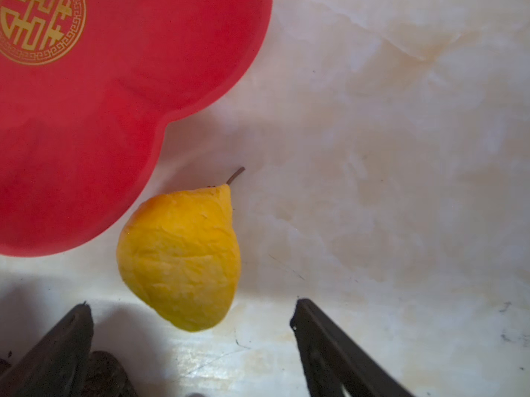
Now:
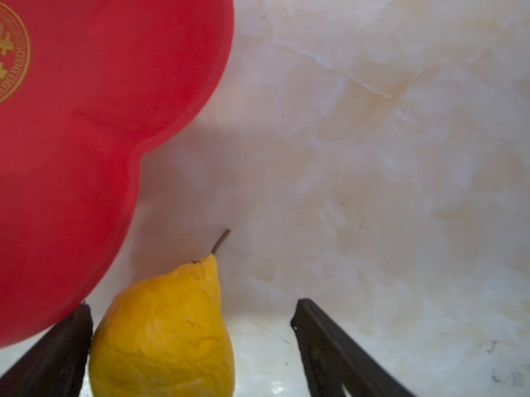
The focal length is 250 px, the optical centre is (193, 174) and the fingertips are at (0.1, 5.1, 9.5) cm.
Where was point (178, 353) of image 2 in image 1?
[192, 233]
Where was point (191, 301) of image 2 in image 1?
[205, 204]
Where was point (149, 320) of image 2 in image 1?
[169, 210]
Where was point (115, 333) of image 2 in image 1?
[140, 219]
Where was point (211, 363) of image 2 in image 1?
[219, 246]
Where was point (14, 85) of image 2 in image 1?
[67, 48]
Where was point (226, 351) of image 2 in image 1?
[233, 245]
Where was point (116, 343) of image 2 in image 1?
[141, 224]
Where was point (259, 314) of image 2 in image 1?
[275, 250]
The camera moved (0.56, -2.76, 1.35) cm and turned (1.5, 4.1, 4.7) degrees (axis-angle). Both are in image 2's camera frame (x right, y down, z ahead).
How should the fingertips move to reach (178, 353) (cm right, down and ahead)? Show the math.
Same point in image 1: (192, 233)
Lens distortion: small
Corrected for the turn = (192, 233) rotated by (-1.5, -4.1, -4.7) degrees = (179, 241)
Parallax in y = 241 - 353 = -112 px
Pixels from centre = 241 - 174 = 67 px
Depth = (focal length * move down - pixels from centre * move ahead) / parallax = (250 * (-2.76) - 67 * 1.35) / (-112) = (-690 - 90.45) / (-112) = -780.45 / (-112) = 7.0 cm
Right of the camera ~ -0.4 cm
Down from the camera ~ 4.6 cm
From the fingertips = (right, down, depth) - fingertips = (-0.4, 4.6, 7.0) - (0.1, 5.1, 9.5) = (-0.5, -0.5, -2.5) cm
Would closing now pinch that exact spot? maybe
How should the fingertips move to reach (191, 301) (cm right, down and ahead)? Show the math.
Same point in image 1: (205, 204)
Lens distortion: small
Corrected for the turn = (205, 204) rotated by (-1.5, -4.1, -4.7) degrees = (190, 210)
Parallax in y = 210 - 301 = -91 px
Pixels from centre = 210 - 174 = 36 px
Depth = (focal length * move down - pixels from centre * move ahead) / parallax = (250 * (-2.76) - 36 * 1.35) / (-91) = (-690 - 48.6) / (-91) = -738.6 / (-91) = 8.1 cm
Right of the camera ~ -0.1 cm
Down from the camera ~ 3.9 cm
From the fingertips = (right, down, depth) - fingertips = (-0.1, 3.9, 8.1) - (0.1, 5.1, 9.5) = (-0.2, -1.2, -1.4) cm
Would closing now pinch that exact spot? maybe
